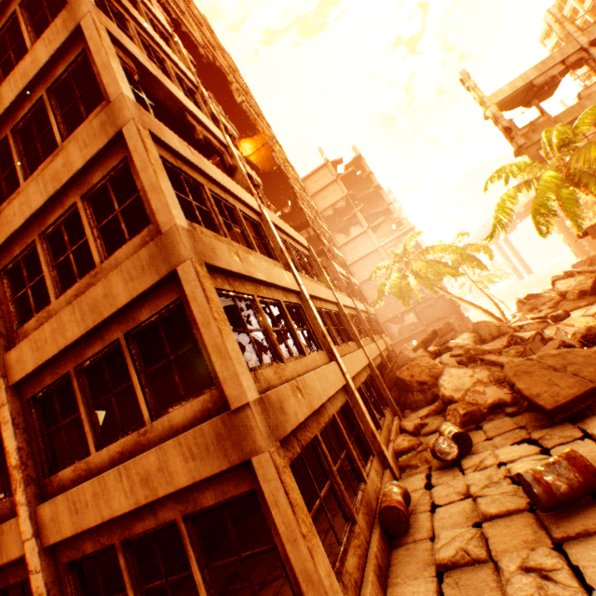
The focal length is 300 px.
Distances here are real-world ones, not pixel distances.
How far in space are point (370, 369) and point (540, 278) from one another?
82.5 m

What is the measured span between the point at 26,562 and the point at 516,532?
8516mm

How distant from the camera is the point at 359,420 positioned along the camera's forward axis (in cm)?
823

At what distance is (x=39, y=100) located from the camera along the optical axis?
6707mm

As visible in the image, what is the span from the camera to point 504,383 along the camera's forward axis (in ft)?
31.9

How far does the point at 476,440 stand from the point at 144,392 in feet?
27.6

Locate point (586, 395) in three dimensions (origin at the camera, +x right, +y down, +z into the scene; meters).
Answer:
(6.44, 2.17, 6.66)

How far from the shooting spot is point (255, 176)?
1295 cm

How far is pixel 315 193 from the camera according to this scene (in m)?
45.3

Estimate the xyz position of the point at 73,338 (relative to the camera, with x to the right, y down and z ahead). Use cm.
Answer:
(-409, 74, 543)

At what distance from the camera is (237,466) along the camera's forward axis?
4188 mm

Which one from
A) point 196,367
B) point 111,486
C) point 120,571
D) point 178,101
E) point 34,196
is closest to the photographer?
point 111,486

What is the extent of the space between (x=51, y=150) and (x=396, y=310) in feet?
125

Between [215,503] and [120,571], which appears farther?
[120,571]

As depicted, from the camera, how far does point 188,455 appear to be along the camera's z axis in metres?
4.33

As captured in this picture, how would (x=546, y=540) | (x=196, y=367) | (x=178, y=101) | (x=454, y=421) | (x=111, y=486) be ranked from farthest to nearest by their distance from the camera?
(x=196, y=367) > (x=454, y=421) > (x=178, y=101) > (x=111, y=486) > (x=546, y=540)

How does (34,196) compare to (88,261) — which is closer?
(34,196)

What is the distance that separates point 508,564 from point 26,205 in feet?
34.2

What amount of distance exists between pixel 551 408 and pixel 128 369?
1138 centimetres

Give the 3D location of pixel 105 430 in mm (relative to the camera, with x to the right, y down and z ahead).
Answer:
(-7734, 5337, 11984)

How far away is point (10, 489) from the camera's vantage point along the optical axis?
1263 cm

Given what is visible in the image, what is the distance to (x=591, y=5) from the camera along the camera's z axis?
1873 inches

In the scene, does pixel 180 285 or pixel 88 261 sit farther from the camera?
pixel 88 261
